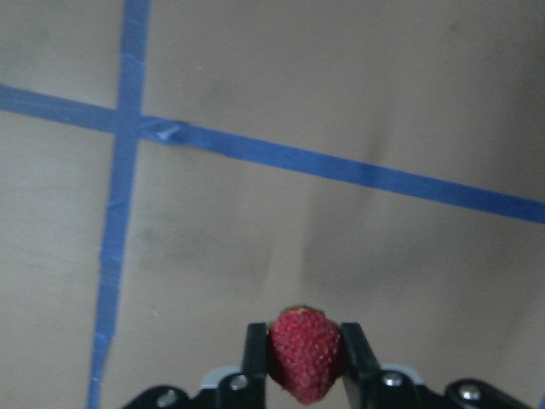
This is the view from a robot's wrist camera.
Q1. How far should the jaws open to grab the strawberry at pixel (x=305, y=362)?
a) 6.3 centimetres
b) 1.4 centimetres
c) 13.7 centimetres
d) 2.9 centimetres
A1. d)

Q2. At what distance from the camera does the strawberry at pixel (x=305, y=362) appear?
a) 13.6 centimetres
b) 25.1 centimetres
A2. a)

